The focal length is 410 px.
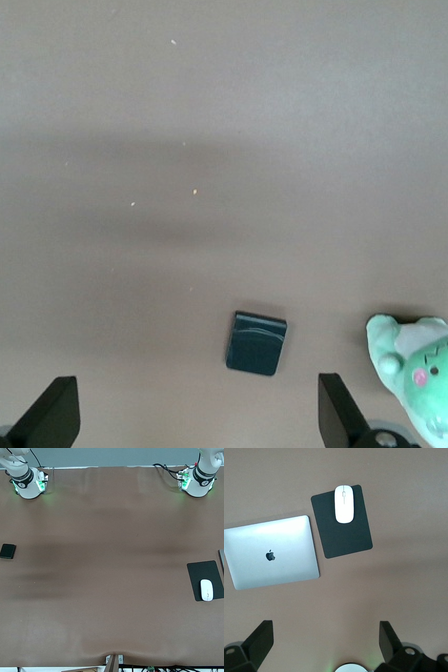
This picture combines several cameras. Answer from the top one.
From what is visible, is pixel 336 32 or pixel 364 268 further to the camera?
pixel 364 268

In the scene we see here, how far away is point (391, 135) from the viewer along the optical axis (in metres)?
0.491

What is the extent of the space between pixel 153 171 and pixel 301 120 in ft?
0.637

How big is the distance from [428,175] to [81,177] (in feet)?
1.435

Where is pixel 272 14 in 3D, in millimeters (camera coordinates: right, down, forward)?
(55, -240, 469)

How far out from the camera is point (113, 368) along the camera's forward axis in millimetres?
592

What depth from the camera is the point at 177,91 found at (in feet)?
1.626

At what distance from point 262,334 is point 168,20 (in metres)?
0.412

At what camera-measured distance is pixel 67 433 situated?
0.452 ft

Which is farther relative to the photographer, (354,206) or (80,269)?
(80,269)

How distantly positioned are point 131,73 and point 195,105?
0.283 ft

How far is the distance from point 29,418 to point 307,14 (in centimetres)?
48.3

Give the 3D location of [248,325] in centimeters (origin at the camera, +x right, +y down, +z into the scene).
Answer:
(3.3, 13.7, 54.8)

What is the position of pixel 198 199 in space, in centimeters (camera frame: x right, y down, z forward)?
(-3.3, -3.2, 52.5)

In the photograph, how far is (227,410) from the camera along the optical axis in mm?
597

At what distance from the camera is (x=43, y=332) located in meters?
0.585

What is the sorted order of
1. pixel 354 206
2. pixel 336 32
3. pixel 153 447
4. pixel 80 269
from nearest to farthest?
pixel 336 32 < pixel 354 206 < pixel 80 269 < pixel 153 447

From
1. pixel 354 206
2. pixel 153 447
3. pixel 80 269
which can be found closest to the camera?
pixel 354 206

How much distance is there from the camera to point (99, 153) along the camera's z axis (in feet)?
1.706

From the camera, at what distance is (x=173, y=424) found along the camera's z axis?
608 mm

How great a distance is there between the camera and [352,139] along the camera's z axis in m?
0.495

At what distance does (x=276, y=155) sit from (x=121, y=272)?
0.853 ft

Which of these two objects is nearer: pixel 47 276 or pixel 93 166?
pixel 93 166
